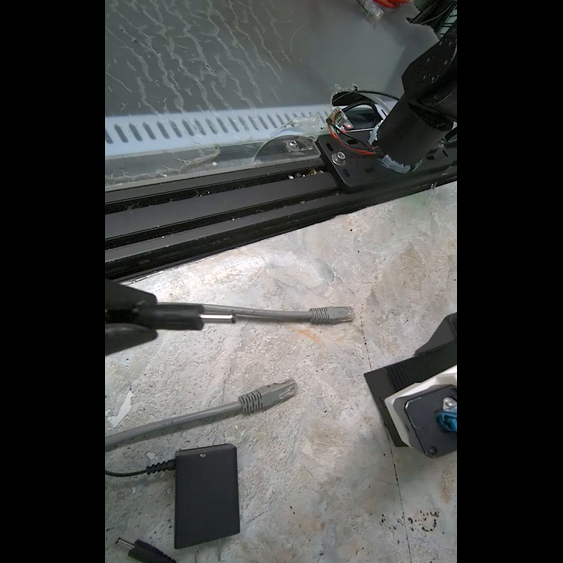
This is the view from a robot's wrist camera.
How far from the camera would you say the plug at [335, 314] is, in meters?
Approx. 0.253 m.
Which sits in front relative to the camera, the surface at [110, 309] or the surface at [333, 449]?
The surface at [110, 309].
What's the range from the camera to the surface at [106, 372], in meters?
Approx. 0.192 m.
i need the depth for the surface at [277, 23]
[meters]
Approx. 0.405 m.
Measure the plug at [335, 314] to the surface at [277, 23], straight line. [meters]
Approx. 0.390 m.
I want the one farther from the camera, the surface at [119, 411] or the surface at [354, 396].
The surface at [354, 396].
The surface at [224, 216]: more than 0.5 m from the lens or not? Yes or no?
No.
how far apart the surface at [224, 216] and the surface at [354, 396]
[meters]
Approx. 0.197 m.
